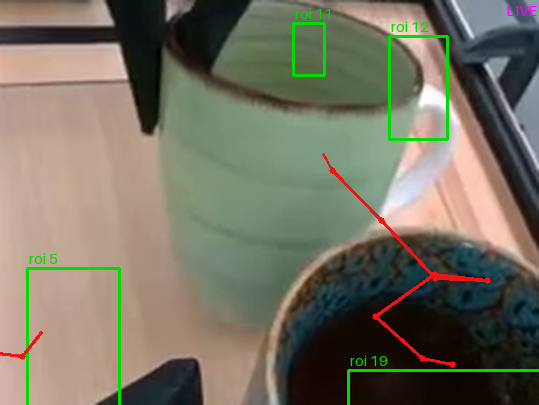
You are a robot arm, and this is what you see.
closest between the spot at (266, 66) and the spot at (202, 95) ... spot at (202, 95)
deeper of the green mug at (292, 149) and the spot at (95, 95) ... spot at (95, 95)
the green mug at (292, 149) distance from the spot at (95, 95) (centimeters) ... 16.8
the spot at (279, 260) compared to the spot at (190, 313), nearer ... spot at (279, 260)
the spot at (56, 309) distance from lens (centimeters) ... 30.7
